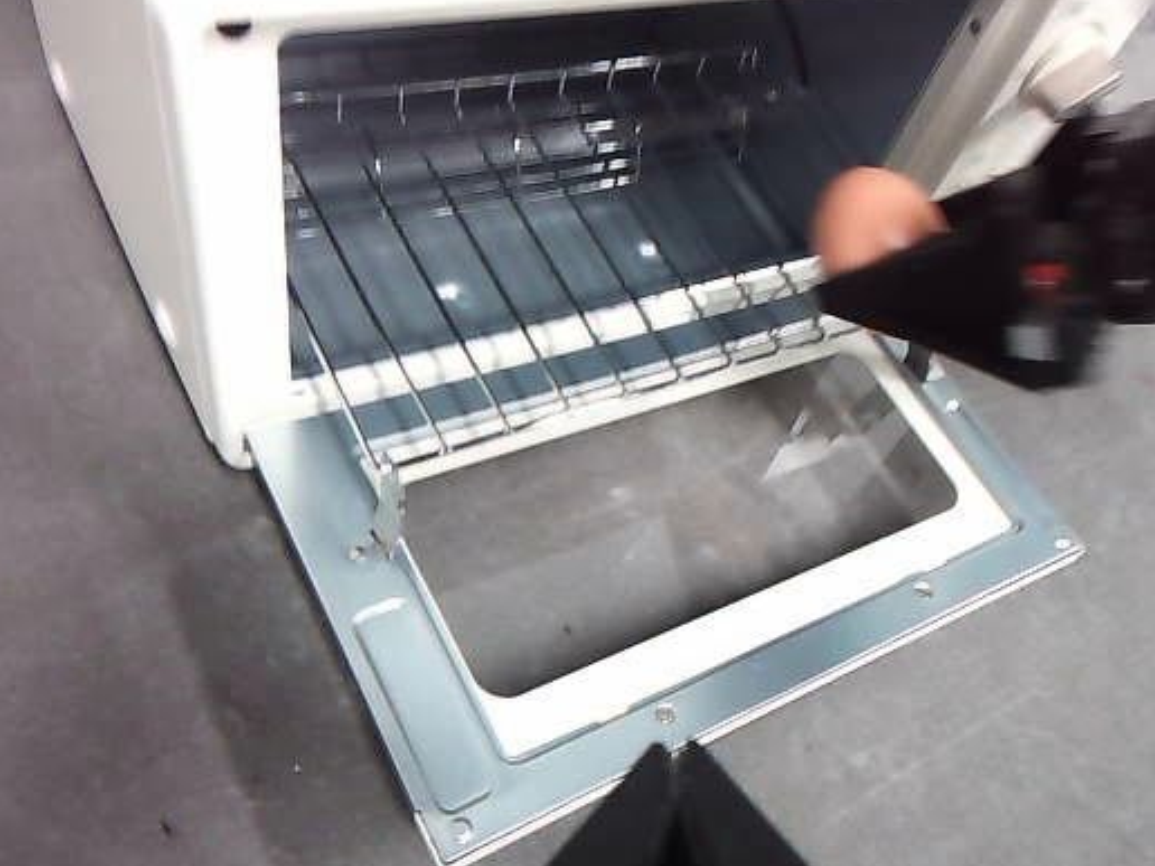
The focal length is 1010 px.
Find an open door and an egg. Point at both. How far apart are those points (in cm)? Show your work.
Open door: at (426, 728), depth ~ 32.0 cm
Egg: at (874, 211), depth ~ 34.1 cm
Gap across the image ~ 22.3 cm
Depth gap = 34.1 - 32.0 = 2.1 cm
Total distance = sqrt(gap across the image**2 + depth gap**2) = sqrt(22.3**2 + 2.1**2) = 22.4 cm
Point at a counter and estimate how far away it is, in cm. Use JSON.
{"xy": [101, 661], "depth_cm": 33.5}
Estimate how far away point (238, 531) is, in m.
0.373
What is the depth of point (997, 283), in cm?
30.7
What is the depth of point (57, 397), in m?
0.379
